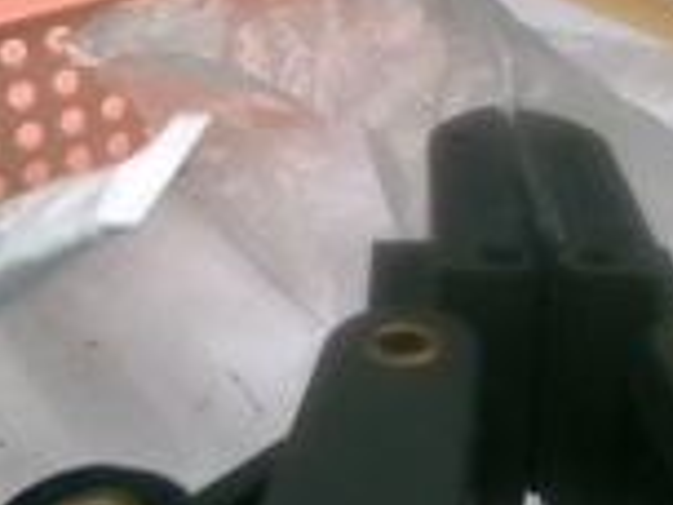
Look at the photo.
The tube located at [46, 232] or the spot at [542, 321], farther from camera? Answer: It's the tube located at [46, 232].
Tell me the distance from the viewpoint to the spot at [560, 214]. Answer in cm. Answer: 8.7 centimetres, roughly.
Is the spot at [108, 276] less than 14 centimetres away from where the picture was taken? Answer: No
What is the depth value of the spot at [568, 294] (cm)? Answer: Close to 7.8 centimetres.
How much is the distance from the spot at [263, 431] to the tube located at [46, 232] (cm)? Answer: They're about 12.1 centimetres apart.
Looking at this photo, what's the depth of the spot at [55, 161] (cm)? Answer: About 33.5 centimetres.
